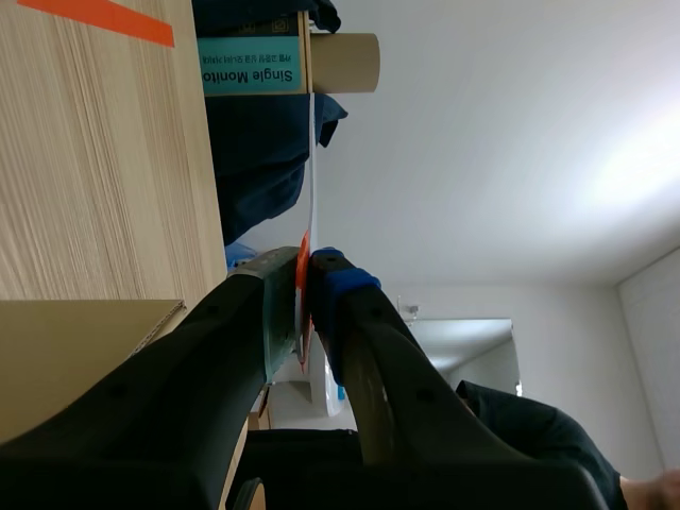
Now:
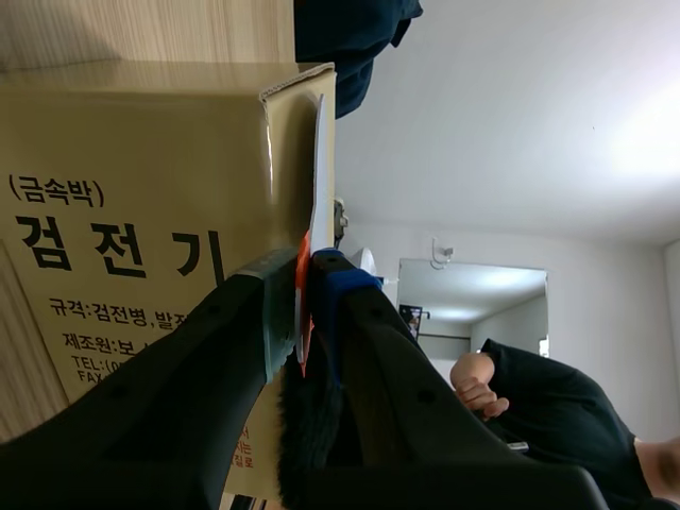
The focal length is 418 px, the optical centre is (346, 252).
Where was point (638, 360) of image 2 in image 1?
[610, 399]
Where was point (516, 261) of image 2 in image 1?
[481, 310]
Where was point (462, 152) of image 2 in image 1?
[414, 214]
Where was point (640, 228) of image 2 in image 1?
[592, 269]
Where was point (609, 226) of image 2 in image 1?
[564, 270]
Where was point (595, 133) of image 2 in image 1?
[536, 189]
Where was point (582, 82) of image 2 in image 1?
[516, 146]
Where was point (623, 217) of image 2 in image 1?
[575, 260]
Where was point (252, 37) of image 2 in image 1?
[155, 189]
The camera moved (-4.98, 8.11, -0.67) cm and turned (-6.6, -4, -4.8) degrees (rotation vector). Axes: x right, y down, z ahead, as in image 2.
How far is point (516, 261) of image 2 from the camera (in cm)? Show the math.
In image 1: (481, 310)
Lens distortion: small
With the camera's turn undone = (481, 310) rotated by (6.6, 4, 4.8) degrees = (509, 275)
Disparity in y = 275 - 261 = 14 px
Pixels from centre = 275 - 252 = 23 px
Depth = (focal length * move down - pixels from centre * move ahead) / disparity = (418 * 8.11 - 23 * (-0.67)) / 14 = (3389.98 - (-15.41)) / 14 = 3405.39 / 14 = 243.2 cm
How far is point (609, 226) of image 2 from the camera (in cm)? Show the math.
In image 1: (564, 270)
Lens distortion: small
With the camera's turn undone = (564, 270) rotated by (6.6, 4, 4.8) degrees = (602, 242)
Disparity in y = 242 - 226 = 16 px
Pixels from centre = 242 - 252 = -10 px
Depth = (focal length * move down - pixels from centre * move ahead) / disparity = (418 * 8.11 - (-10) * (-0.67)) / 16 = (3389.98 - 6.7) / 16 = 3383.28 / 16 = 211.5 cm
